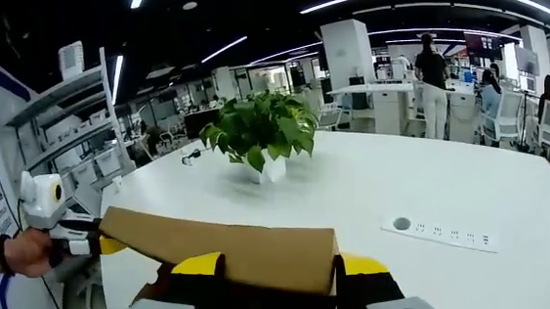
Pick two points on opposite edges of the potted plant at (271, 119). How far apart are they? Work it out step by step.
Real size ~ 26.0 cm
Edges: (241, 162), (289, 96)
Apparent size = sqrt((289 - 241)**2 + (162 - 96)**2) = 82 px
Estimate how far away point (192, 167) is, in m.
1.028
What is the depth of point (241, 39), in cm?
473.0
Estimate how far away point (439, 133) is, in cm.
196.6
